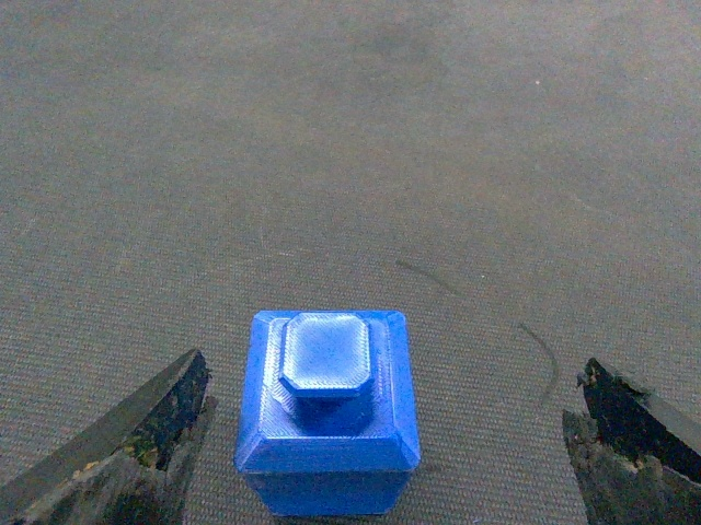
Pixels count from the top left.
Depth check: which is nearer the camera, the point at <551, 83> or the point at <496, 165>?
a: the point at <496, 165> b: the point at <551, 83>
a
What distance is the point at <291, 270> from the camera at?
a: 0.236m b: 0.434m c: 0.799m
a
At what distance from the camera does the point at <371, 468> appear?
a: 0.106m b: 0.069m
a
What's the distance from my viewpoint to the point at <328, 432>?
a: 0.179m b: 0.062m c: 0.106m d: 0.304m
c
